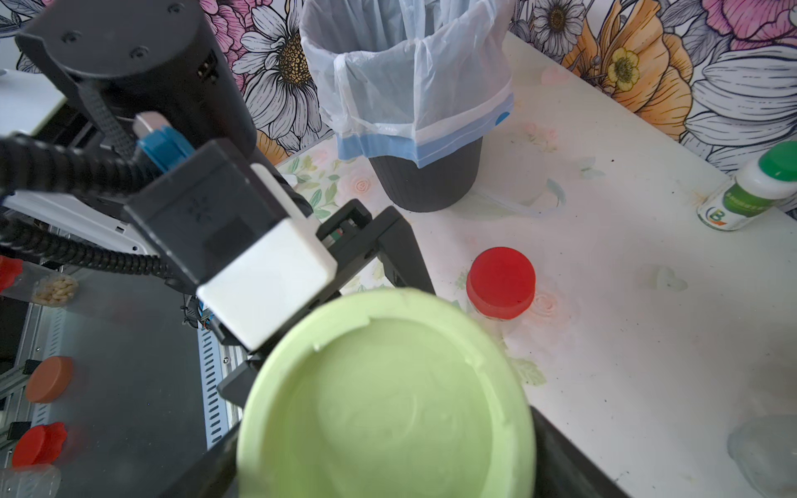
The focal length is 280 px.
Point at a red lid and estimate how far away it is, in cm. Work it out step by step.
Position in the image: (502, 279)
Edges: (467, 279), (534, 286)
Apparent size = √((534 - 467)² + (286 - 279)²) = 67 px
Actual size ≈ 6.7 cm
Depth = focal length · actual size / apparent size = 280 · 6.7 / 67 = 28.0 cm
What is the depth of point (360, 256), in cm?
15.1
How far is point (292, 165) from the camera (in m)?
0.645
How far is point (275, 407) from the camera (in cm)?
7.3
